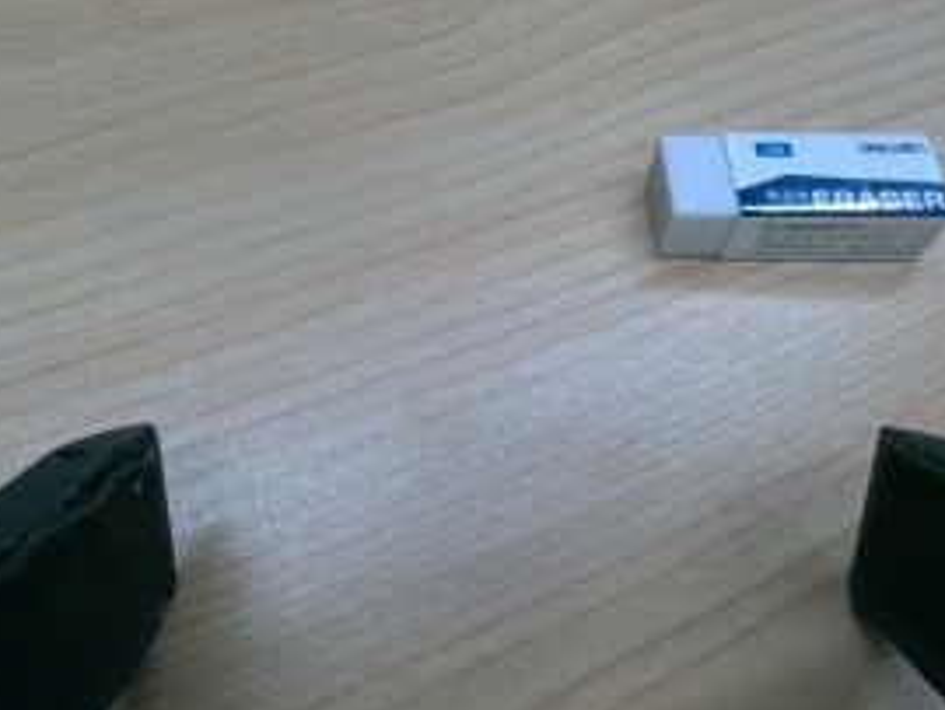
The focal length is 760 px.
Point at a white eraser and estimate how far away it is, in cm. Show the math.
Position in the image: (761, 197)
Endpoints: (803, 134), (803, 257)
Apparent size = 257 - 134 = 123 px
Physical size ≈ 1.9 cm
Depth = focal length × physical size / apparent size = 760 × 1.9 / 123 = 11.7 cm
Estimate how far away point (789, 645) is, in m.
0.097
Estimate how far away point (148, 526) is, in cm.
8.2
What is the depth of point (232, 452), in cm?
10.9
